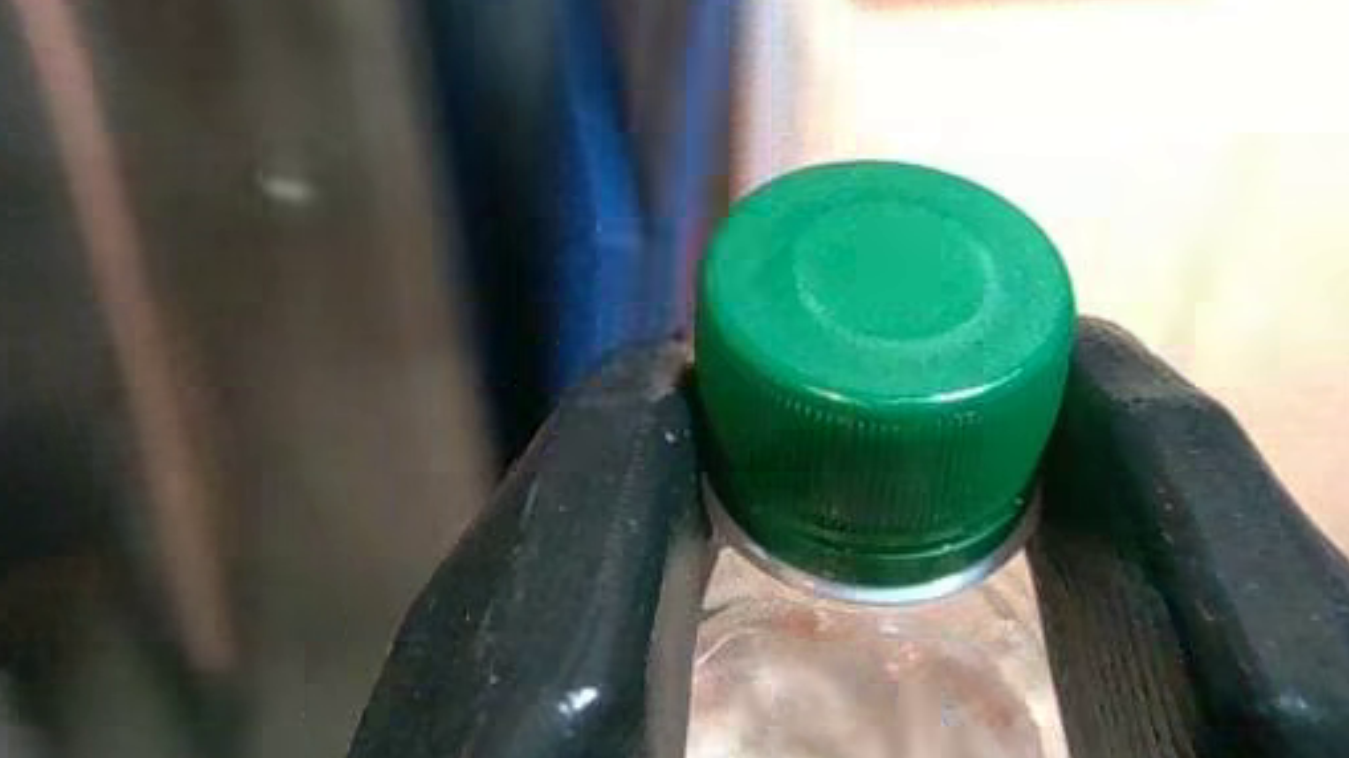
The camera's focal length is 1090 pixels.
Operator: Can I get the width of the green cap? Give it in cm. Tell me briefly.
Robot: About 2.6 centimeters, judging by the image.
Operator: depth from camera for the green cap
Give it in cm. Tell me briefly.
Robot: 7.6 centimeters, roughly.
